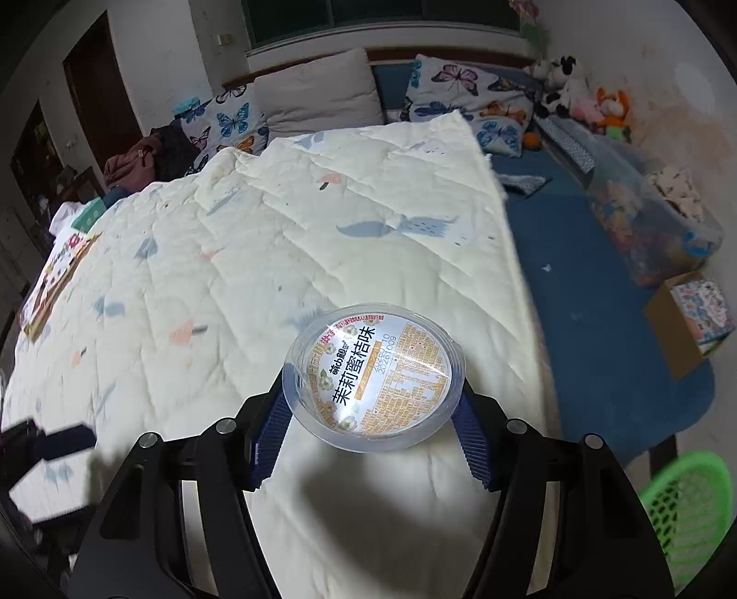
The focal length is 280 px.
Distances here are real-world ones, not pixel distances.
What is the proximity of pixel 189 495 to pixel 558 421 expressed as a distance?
0.215 m

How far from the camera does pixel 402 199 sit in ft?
0.797

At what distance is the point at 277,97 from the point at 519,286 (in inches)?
57.92

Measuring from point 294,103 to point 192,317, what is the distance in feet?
4.418

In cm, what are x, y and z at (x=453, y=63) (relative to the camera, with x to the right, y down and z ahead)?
(38.6, -108.8, 94.0)

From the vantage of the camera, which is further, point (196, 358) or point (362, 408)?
point (196, 358)

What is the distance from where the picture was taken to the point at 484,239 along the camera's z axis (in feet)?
0.648

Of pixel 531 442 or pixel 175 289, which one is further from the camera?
pixel 175 289

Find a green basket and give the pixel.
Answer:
(691, 507)

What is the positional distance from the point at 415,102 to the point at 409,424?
137.0 cm

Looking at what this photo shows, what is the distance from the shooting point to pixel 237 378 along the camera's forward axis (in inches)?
6.01

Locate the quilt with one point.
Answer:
(230, 276)

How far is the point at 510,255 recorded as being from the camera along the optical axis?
0.187 meters

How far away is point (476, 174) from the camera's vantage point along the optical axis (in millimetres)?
244

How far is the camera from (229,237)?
246mm

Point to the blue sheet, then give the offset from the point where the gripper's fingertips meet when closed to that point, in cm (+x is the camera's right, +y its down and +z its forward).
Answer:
(599, 300), offset (51.8, -3.1, 36.3)

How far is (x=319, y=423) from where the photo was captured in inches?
3.84

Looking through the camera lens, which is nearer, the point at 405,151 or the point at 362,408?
the point at 362,408

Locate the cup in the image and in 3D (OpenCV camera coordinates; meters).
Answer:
(373, 375), at (0.001, 0.030, 0.106)

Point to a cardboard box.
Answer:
(691, 322)

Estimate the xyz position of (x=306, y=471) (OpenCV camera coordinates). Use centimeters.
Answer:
(-3.2, 8.5, 11.7)

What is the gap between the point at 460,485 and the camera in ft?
0.341
